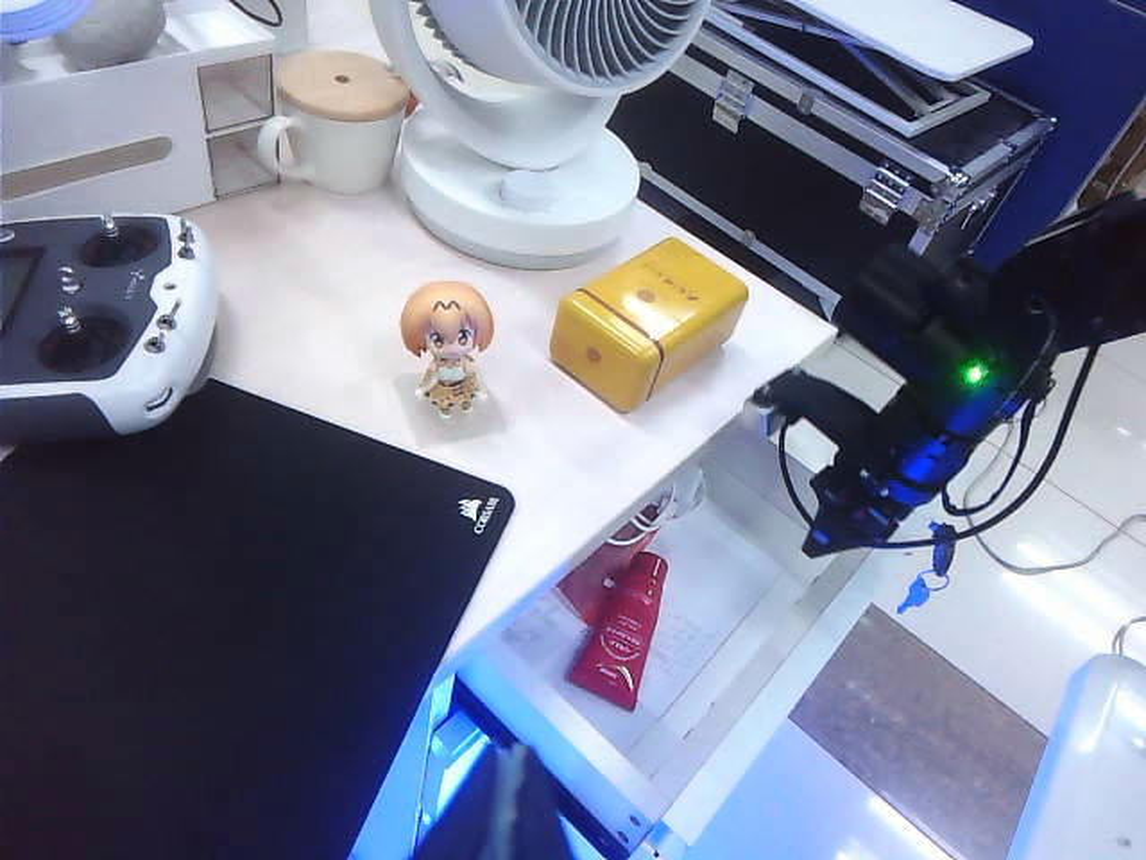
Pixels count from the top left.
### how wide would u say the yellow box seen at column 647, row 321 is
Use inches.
3.5 inches.

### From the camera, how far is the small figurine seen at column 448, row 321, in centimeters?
47.8 centimeters.

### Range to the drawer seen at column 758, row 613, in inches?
27.4 inches.

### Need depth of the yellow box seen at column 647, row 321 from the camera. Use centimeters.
56.3 centimeters.

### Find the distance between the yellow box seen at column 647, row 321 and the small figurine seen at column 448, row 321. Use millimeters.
150 millimeters.

